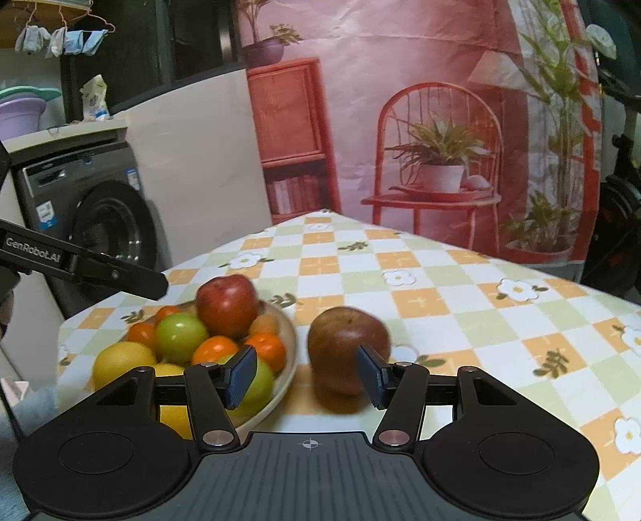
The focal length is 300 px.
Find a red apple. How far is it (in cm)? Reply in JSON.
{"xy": [225, 301], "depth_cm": 25.1}
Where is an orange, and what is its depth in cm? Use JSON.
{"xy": [270, 348], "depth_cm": 22.8}
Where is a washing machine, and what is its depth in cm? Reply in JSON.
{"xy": [83, 198], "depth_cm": 78.5}
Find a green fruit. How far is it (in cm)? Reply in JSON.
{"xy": [181, 333], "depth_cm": 23.8}
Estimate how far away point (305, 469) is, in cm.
4.6
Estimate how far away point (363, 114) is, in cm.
71.3
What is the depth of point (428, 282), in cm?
34.0
